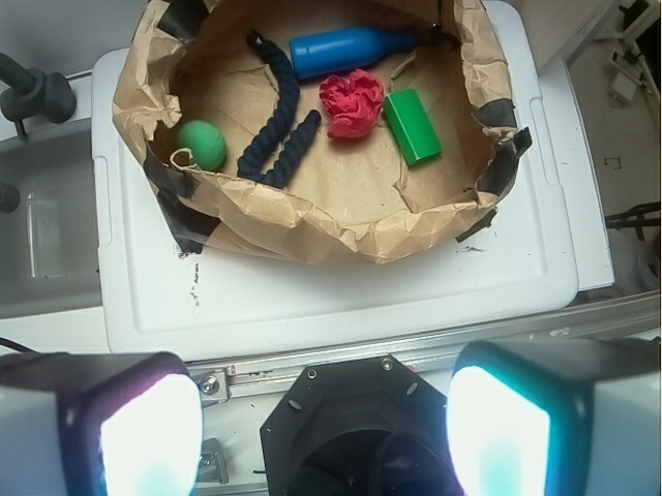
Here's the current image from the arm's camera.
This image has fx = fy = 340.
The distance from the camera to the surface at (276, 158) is 29.3 cm.
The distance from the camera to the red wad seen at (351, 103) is 26.1 cm.
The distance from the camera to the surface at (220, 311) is 29.1 cm.
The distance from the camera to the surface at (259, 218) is 18.2 cm.
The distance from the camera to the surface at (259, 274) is 29.3 cm.
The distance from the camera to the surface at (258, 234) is 19.4 cm.
